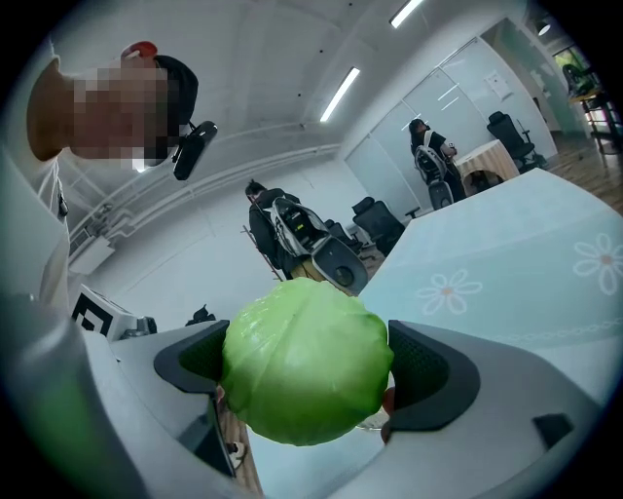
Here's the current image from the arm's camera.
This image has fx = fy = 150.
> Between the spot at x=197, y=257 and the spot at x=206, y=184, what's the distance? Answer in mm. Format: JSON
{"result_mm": 1161}
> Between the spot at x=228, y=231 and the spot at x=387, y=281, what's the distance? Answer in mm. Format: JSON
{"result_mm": 2508}
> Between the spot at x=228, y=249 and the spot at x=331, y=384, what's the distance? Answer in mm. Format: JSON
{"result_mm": 2577}
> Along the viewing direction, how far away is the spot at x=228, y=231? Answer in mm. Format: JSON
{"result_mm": 2304}
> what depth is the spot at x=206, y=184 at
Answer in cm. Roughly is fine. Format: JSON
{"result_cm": 188}
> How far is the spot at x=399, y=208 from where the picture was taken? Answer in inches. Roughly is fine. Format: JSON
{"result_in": 123}
